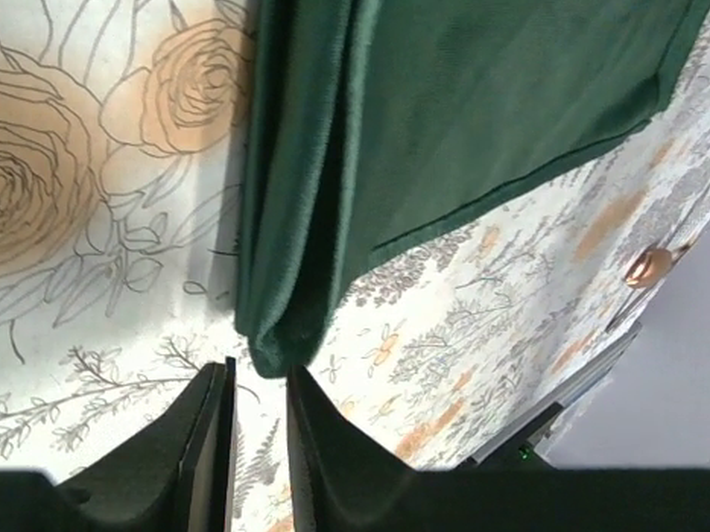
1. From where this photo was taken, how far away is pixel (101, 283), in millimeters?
Its depth is about 128 millimeters.
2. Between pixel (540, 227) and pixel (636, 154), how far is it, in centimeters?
Around 8.5 centimeters.
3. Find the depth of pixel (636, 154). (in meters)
The camera is 0.365 meters from pixel (636, 154).
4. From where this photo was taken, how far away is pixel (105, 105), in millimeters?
It's 106 millimeters away.
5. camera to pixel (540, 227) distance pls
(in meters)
It's about 0.320 meters away.
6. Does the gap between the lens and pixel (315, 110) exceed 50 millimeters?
Yes.
